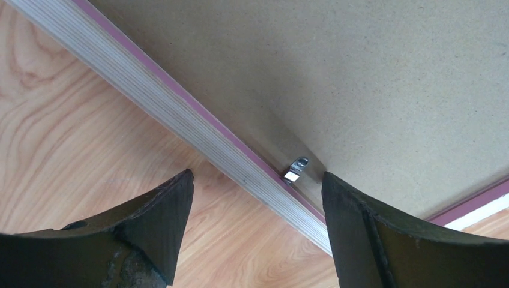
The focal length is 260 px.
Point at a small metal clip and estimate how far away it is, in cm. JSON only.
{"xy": [299, 164], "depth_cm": 15.5}
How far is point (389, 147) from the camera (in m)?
0.155
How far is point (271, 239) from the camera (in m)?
0.195
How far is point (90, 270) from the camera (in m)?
0.058
